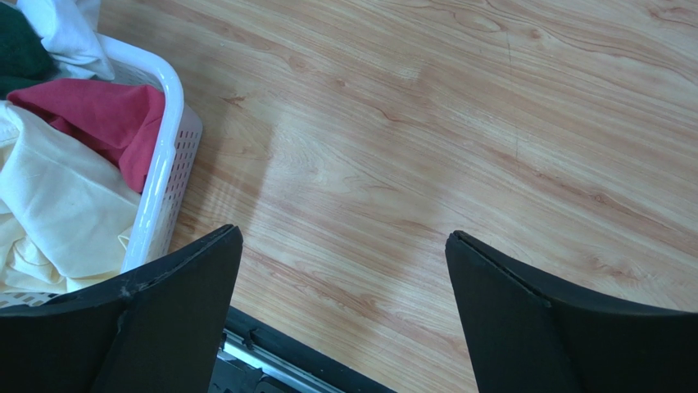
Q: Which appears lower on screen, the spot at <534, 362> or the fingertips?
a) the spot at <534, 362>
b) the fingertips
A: a
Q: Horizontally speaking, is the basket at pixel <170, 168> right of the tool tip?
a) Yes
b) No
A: b
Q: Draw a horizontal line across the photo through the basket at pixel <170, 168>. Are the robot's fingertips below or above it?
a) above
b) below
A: b
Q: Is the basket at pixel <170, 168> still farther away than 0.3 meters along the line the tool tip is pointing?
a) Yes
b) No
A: b
